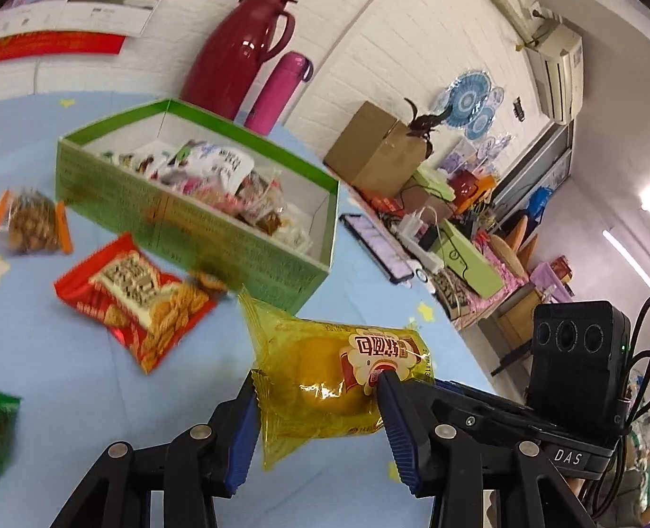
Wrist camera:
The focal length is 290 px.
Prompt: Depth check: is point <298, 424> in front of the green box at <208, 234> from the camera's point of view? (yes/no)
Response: yes

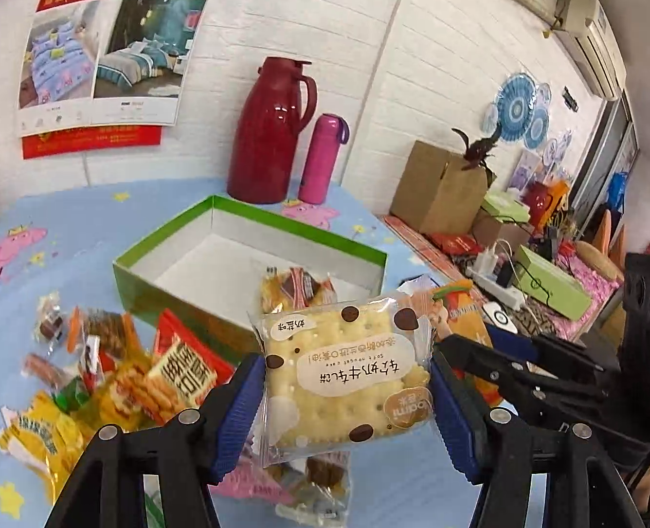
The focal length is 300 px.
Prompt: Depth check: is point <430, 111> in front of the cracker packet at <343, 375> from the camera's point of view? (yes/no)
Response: no

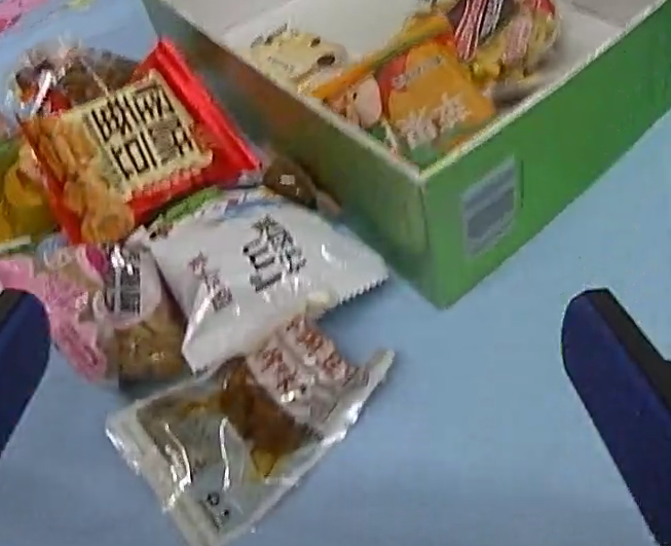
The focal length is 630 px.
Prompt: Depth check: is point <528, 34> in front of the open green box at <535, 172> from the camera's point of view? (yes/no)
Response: no

